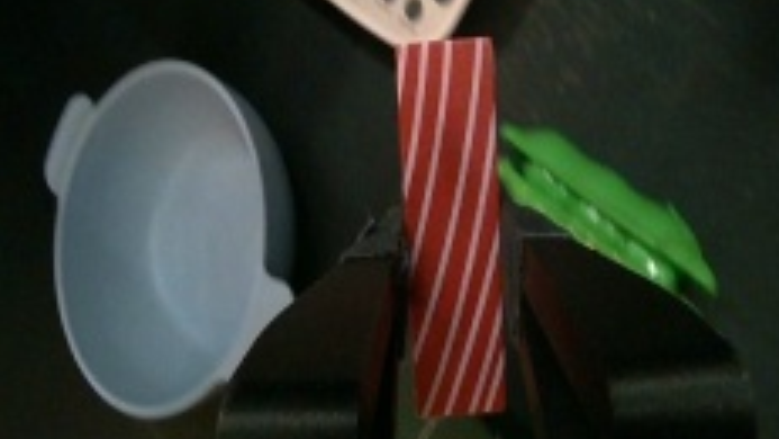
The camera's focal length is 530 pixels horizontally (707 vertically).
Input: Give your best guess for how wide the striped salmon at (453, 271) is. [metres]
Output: I'd put it at 0.023 m.
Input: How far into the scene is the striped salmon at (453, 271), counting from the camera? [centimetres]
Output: 13.1 cm.
